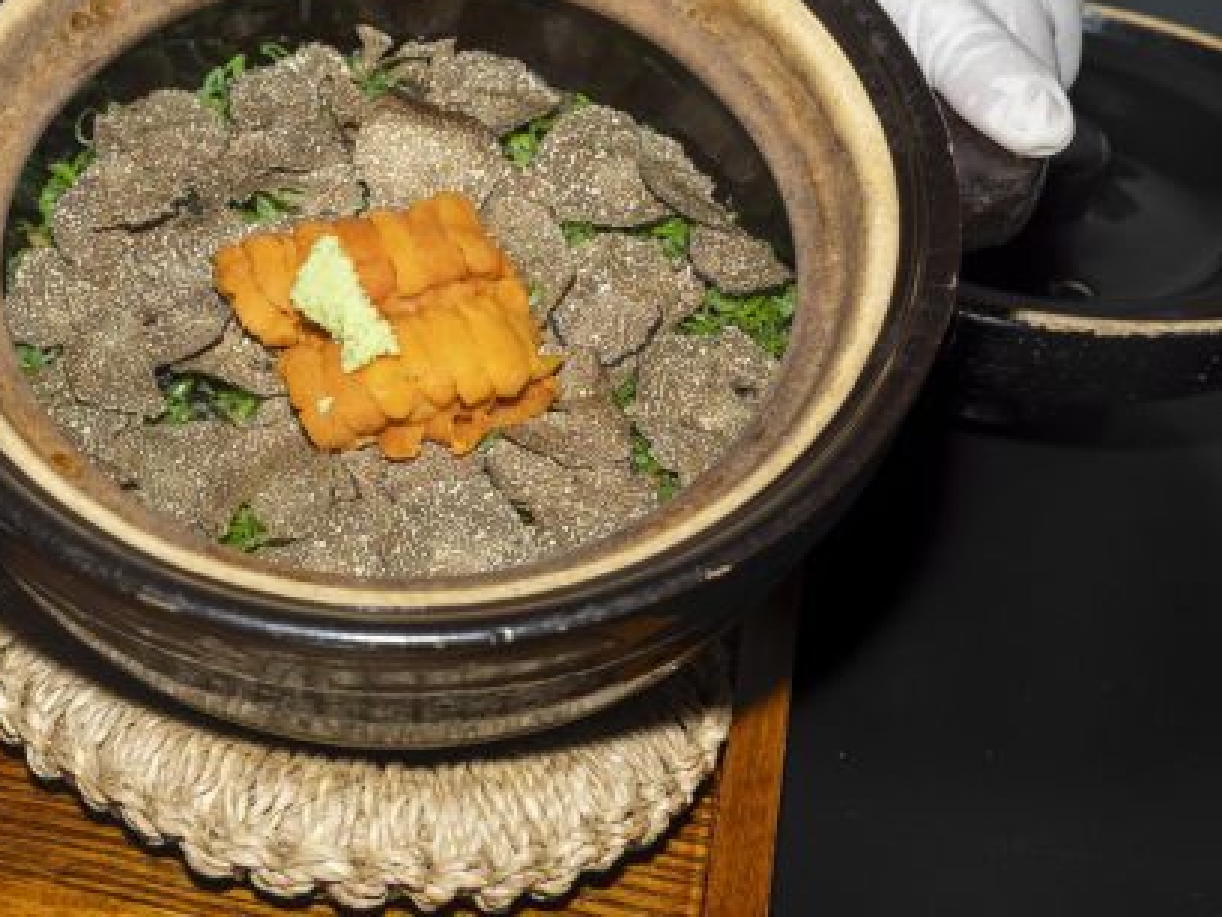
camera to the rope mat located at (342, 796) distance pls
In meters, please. 0.714
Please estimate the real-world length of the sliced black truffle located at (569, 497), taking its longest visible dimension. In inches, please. 1.5
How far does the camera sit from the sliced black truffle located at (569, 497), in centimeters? 71.3
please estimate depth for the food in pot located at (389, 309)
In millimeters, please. 720
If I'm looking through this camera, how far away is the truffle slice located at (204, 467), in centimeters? 71.8
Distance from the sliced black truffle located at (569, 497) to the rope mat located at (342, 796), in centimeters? 8.7
